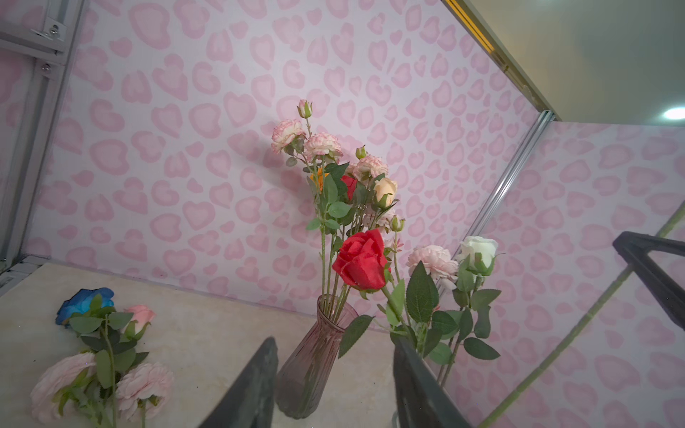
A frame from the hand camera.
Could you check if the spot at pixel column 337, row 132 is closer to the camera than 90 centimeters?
yes

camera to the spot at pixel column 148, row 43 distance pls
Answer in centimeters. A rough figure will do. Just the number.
48

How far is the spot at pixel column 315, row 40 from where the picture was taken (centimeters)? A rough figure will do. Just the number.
58

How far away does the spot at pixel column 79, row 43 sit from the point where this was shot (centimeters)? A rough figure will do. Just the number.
44

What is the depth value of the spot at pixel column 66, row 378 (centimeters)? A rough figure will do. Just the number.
32

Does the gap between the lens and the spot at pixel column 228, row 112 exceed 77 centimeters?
no

